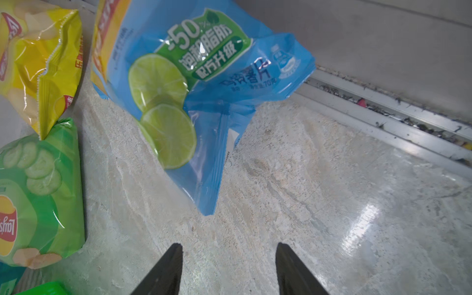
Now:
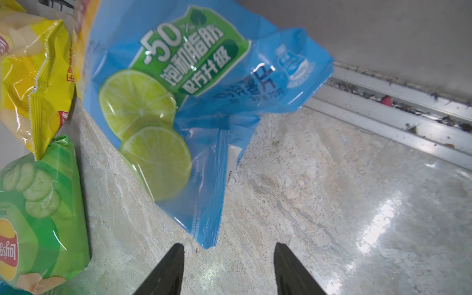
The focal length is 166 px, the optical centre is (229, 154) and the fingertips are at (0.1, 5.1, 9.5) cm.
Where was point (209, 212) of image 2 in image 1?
[209, 183]
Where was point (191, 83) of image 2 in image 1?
[203, 69]
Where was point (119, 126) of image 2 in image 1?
[142, 100]
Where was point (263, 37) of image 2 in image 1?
[262, 37]
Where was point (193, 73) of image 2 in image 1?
[206, 61]
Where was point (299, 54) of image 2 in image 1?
[288, 53]
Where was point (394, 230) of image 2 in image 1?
[361, 205]
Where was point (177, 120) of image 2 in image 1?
[186, 102]
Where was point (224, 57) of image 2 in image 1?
[232, 50]
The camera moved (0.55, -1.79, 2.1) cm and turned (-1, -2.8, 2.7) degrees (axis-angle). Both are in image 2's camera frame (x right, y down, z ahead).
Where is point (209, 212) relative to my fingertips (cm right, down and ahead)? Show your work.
In image 1: (209, 183)
Lens distortion: small
Corrected for the turn = (209, 183) rotated by (1, 2.8, -2.7) degrees = (219, 181)
Shift in y = 181 - 212 = -31 px
Pixels from centre = 181 - 154 = 27 px
Depth = (focal length × move down - pixels from centre × move ahead) / shift = (166 × (-1.79) - 27 × 2.1) / (-31) = (-297.14 - 56.7) / (-31) = -353.84 / (-31) = 11.4 cm
Right of the camera ≈ -1.4 cm
Down from the camera ≈ 3.7 cm
From the fingertips = (right, down, depth) - fingertips = (-1.4, 3.7, 11.4) - (0.1, 5.1, 9.5) = (-1.5, -1.4, 1.9) cm
Between the fingers? no
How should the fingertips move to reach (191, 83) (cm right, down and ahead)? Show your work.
In image 1: (203, 69)
Lens distortion: small
Corrected for the turn = (203, 69) rotated by (1, 2.8, -2.7) degrees = (207, 67)
Shift in x = 207 - 191 = 16 px
Pixels from centre = 207 - 229 = -22 px
Depth = (focal length × move right - pixels from centre × move ahead) / shift = (166 × 0.55 - (-22) × 2.1) / 16 = (91.3 - (-46.2)) / 16 = 137.5 / 16 = 8.6 cm
Right of the camera ≈ -2.0 cm
Down from the camera ≈ -3.5 cm
From the fingertips = (right, down, depth) - fingertips = (-2.0, -3.5, 8.6) - (0.1, 5.1, 9.5) = (-2.1, -8.6, -0.9) cm
Between the fingers? no
